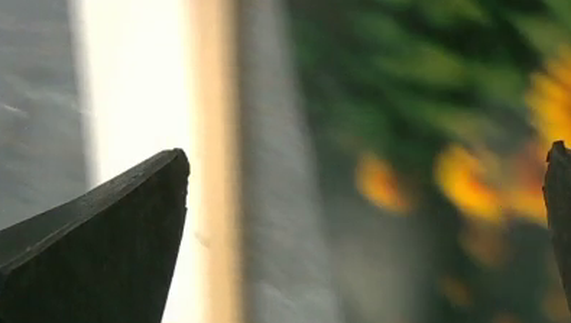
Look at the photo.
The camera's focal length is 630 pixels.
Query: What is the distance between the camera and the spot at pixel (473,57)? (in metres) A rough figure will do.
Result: Approximately 0.25 m.
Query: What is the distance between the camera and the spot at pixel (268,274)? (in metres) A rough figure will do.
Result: Approximately 0.30 m.
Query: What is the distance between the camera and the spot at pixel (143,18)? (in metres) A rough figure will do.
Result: Approximately 0.27 m.
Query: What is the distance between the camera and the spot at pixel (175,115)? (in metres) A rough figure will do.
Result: Approximately 0.28 m.
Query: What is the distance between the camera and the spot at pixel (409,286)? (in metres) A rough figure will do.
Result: Approximately 0.29 m.
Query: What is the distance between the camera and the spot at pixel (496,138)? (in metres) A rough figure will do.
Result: Approximately 0.26 m.
